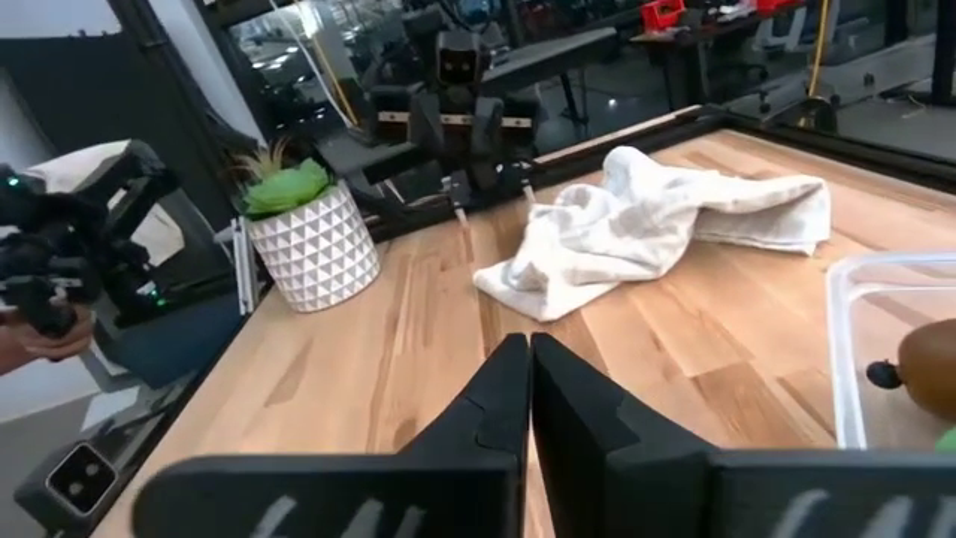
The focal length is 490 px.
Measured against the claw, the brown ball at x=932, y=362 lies right.
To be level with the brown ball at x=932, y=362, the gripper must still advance 9.4 cm.
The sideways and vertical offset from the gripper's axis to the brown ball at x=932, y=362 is 19.1 cm right and 6.0 cm down.
